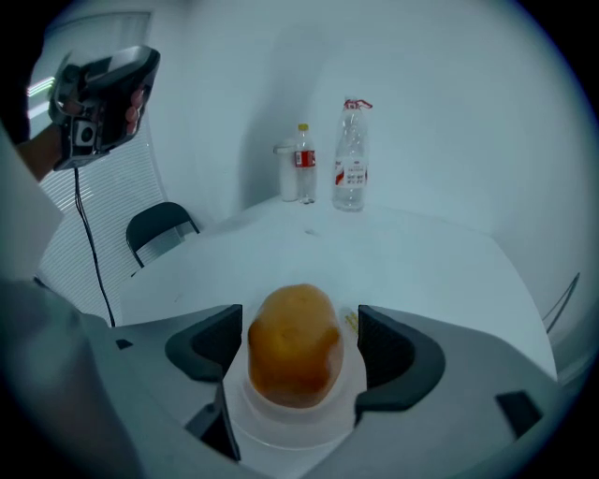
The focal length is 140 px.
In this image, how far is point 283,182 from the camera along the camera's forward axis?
48.5 cm

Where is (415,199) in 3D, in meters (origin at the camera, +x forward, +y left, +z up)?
(0.370, -0.370, 0.119)

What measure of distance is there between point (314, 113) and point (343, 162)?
0.212m

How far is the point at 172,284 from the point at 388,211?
1.886ft

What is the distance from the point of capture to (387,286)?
18.1 centimetres

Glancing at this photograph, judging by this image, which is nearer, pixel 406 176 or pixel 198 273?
pixel 198 273

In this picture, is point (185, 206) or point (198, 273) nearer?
point (198, 273)

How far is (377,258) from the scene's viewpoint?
23.3cm

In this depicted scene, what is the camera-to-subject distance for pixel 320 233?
0.318 meters

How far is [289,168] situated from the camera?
45.2cm

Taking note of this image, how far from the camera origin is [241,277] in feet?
0.722

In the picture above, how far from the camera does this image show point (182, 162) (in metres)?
0.757

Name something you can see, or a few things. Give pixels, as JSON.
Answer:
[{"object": "food", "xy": [292, 345]}, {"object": "plate", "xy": [292, 429]}]

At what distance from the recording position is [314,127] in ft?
1.291

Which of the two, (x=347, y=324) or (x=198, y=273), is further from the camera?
(x=198, y=273)

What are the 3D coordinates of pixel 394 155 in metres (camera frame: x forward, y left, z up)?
(0.342, -0.285, 0.244)

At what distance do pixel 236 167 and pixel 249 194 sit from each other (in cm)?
14.8

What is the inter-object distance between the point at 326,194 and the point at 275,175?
224 millimetres
